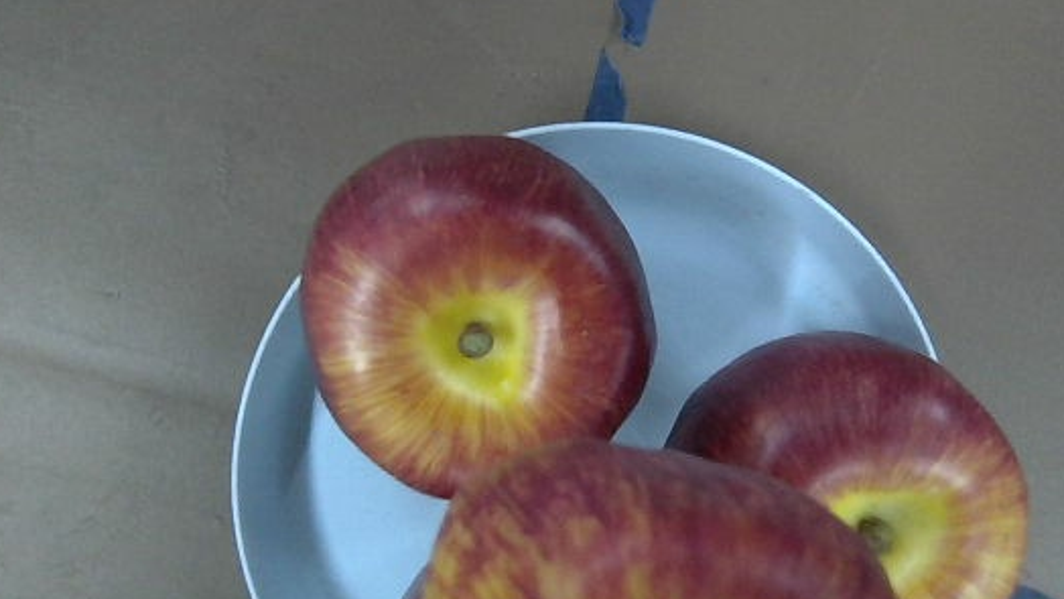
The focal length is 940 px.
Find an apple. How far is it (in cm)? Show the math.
Location: (482, 327)
Opposite edges: (315, 362), (632, 241)
Apparent size = √((632 − 315)² + (362 − 241)²) = 339 px
Actual size ≈ 6.8 cm
Depth = focal length × actual size ÷ apparent size = 940 × 6.8 ÷ 339 = 18.9 cm
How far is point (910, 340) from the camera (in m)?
0.235
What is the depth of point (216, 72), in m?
0.244
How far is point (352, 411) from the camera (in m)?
0.185
